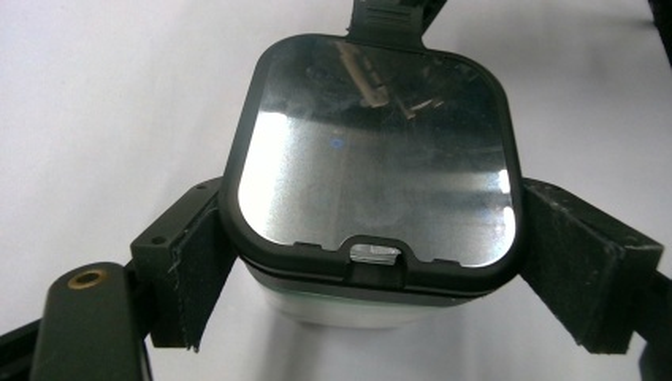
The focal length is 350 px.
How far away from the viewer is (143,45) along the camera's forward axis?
0.700ft

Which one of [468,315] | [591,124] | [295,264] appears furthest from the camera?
[591,124]

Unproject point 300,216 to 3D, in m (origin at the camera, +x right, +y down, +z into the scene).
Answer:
(-0.008, 0.006, 0.077)

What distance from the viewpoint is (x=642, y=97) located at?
0.226 metres

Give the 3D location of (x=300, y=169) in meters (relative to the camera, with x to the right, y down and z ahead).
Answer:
(-0.009, -0.005, 0.082)

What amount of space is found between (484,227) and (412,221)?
0.017 m

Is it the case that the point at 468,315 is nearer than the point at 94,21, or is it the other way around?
the point at 468,315

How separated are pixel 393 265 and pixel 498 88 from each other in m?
0.061

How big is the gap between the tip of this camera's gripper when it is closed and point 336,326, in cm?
6.7

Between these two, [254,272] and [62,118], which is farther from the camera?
[62,118]

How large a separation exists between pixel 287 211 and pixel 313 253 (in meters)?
0.011

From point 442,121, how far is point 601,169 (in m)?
0.166

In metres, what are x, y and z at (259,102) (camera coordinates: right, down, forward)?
(-0.020, -0.023, 0.089)

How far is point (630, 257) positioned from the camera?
65 millimetres

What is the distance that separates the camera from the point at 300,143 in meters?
0.085

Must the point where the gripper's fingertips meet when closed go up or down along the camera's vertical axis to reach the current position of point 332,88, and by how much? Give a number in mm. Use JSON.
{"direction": "up", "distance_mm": 30}

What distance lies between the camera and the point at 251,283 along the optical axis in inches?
6.14

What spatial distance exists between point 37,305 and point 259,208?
0.450ft

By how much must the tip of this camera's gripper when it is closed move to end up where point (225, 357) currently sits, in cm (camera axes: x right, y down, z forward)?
(-5.6, 6.7, 3.0)

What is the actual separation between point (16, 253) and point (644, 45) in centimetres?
40.1

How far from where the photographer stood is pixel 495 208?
82 mm

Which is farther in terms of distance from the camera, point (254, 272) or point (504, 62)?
point (504, 62)

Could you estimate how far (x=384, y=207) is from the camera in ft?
0.260

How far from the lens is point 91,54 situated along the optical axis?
207 mm

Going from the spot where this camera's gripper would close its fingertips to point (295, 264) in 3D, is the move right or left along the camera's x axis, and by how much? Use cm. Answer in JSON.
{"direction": "left", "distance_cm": 1.8}

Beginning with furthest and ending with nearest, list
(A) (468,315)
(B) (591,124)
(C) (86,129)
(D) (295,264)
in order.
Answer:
(B) (591,124), (C) (86,129), (A) (468,315), (D) (295,264)

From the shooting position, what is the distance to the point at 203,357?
0.141 meters
